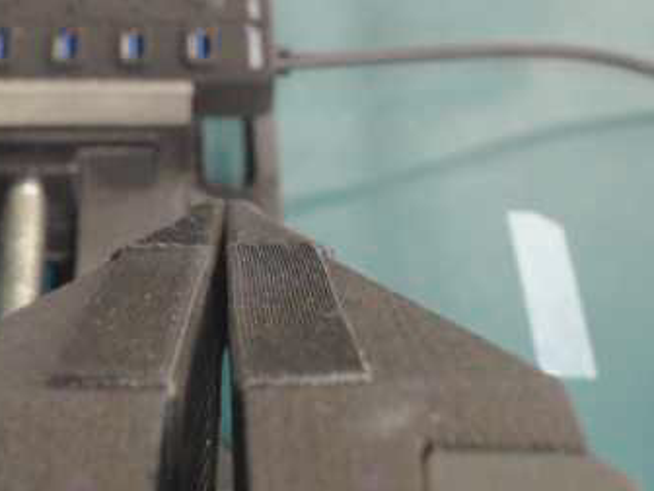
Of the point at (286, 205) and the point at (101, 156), the point at (101, 156) is higher.
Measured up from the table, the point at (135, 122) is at 5.3 centimetres.
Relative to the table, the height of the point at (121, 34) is 5.4 centimetres.
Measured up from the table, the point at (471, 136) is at 0.0 centimetres.
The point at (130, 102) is 5.3 centimetres above the table.
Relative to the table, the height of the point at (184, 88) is 5.3 centimetres.
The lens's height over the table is 34.2 centimetres.
